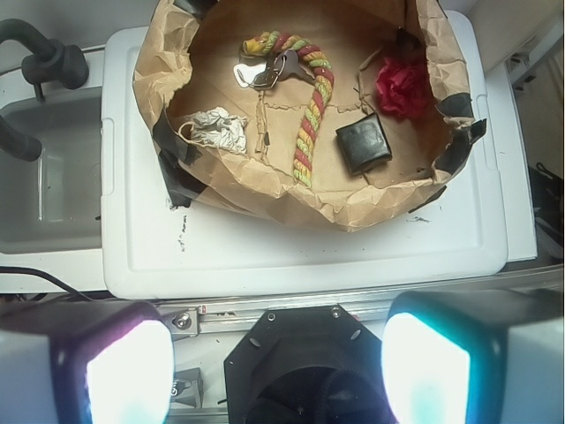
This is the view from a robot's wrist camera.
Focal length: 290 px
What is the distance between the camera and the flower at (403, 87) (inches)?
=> 9.9
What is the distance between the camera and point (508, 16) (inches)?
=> 9.1
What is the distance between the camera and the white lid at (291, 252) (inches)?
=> 11.1
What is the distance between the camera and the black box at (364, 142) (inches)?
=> 10.4
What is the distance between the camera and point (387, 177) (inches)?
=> 11.1
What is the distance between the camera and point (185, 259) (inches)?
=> 11.2
